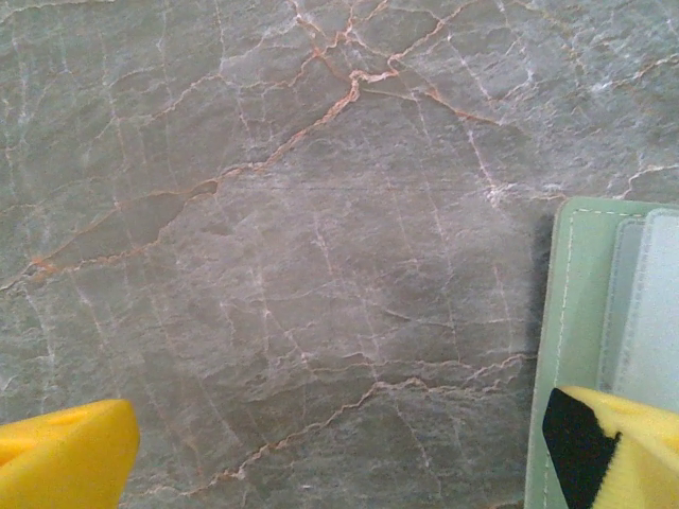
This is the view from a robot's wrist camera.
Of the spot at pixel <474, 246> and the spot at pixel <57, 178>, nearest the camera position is the spot at pixel <474, 246>.
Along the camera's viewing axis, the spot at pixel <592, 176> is 11.0 cm out.
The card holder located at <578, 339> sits 10.6 cm from the camera.
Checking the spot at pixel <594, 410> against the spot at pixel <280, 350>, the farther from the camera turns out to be the spot at pixel <280, 350>.
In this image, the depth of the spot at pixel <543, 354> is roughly 10.8 cm.
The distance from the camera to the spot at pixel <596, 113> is 11.1 cm.
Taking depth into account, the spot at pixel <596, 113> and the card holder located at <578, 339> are 6.0 cm apart.
